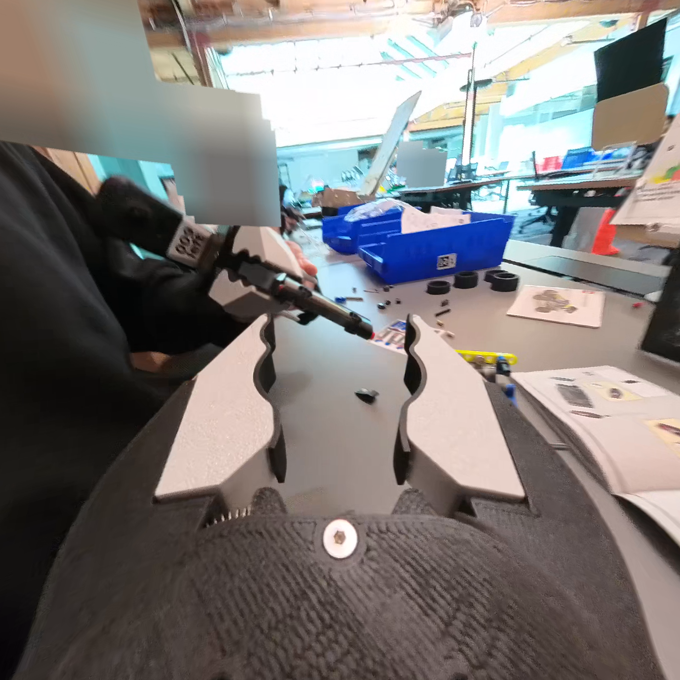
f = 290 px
How far does the sticker sheet at pixel (392, 336) lie from the point of view of this shot?
Answer: 409mm.
How far does the grey tabletop at pixel (331, 368) lie from the point of view of this shot?
Answer: 356mm.
How far does the yellow beam at pixel (485, 357) lie from the point of view of this shot?
Answer: 234mm.
